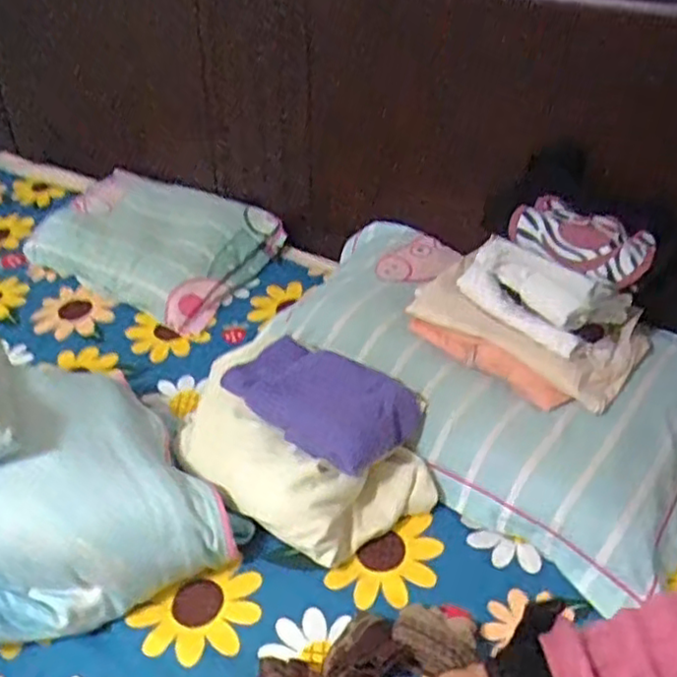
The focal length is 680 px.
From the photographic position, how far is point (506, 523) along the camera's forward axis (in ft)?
2.87

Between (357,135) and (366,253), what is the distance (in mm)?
225

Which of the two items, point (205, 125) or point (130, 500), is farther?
point (205, 125)

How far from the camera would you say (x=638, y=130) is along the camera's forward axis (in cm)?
68.3

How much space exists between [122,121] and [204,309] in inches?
23.63

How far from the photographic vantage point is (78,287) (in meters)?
1.42

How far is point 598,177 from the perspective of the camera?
0.87 meters

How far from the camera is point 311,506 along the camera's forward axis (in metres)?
0.83

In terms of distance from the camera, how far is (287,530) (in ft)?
2.76

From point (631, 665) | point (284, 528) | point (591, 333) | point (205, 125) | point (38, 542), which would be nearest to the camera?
point (631, 665)

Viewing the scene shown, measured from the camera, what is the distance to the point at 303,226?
4.659ft

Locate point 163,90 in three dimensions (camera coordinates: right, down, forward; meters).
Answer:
(-0.365, -0.519, 1.423)

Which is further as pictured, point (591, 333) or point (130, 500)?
point (591, 333)

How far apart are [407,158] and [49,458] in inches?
26.12

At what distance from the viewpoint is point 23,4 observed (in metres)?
1.58

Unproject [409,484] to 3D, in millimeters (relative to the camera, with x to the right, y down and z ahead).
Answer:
(97, 199, 928)

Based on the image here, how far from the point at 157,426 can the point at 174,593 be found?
241 millimetres

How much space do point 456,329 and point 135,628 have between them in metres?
0.57

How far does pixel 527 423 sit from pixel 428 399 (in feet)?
0.46

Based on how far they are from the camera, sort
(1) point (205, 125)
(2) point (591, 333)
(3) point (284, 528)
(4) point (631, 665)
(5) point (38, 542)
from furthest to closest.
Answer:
(1) point (205, 125) > (2) point (591, 333) > (3) point (284, 528) > (5) point (38, 542) > (4) point (631, 665)

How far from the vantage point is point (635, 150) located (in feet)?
2.47

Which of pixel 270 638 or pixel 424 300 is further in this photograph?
pixel 424 300

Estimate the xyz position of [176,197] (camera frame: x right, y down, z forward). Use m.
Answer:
(-0.360, -0.314, 1.516)
